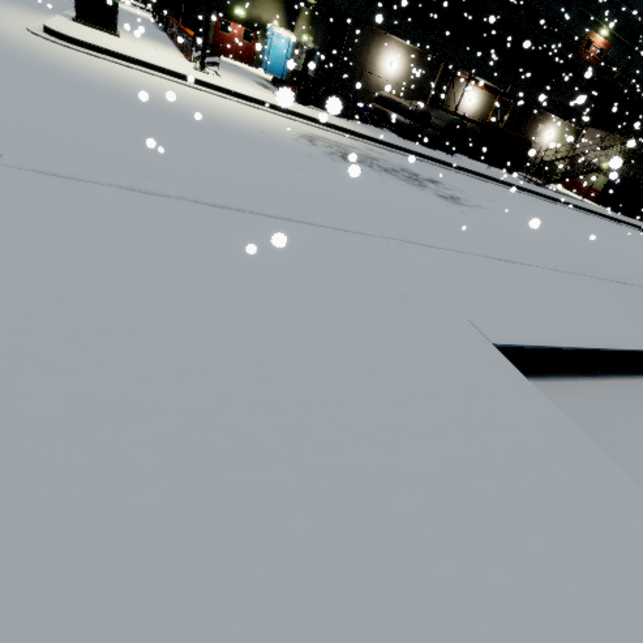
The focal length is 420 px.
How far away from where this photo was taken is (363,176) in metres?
10.8

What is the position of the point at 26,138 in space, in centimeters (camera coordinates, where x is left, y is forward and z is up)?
(369, 566, 229)

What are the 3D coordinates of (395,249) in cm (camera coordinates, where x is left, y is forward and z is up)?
(-104, 566, 97)

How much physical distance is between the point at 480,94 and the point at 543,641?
3492cm

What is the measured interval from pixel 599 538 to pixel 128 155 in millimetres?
7001

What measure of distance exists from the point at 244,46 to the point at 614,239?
27.6 meters

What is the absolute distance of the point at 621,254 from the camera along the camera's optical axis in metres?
14.3

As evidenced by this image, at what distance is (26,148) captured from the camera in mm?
5402

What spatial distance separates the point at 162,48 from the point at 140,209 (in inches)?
732

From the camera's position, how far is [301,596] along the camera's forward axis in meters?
1.62

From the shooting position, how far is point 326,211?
7.12 metres

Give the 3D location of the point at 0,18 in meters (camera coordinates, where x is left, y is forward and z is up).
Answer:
(9.10, 13.00, 8.64)

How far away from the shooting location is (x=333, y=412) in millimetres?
2575

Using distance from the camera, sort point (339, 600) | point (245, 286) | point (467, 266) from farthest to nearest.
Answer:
point (467, 266) → point (245, 286) → point (339, 600)

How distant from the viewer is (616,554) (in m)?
2.24

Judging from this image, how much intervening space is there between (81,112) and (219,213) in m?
4.53

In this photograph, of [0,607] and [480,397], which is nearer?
[0,607]

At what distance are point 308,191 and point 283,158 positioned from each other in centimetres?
215

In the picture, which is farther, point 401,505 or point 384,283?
point 384,283

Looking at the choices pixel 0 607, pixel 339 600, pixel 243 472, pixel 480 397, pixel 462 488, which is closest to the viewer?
pixel 0 607

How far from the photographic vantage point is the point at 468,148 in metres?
32.0

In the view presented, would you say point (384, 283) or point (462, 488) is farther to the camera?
point (384, 283)

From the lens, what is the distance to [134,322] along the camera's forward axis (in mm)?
2770
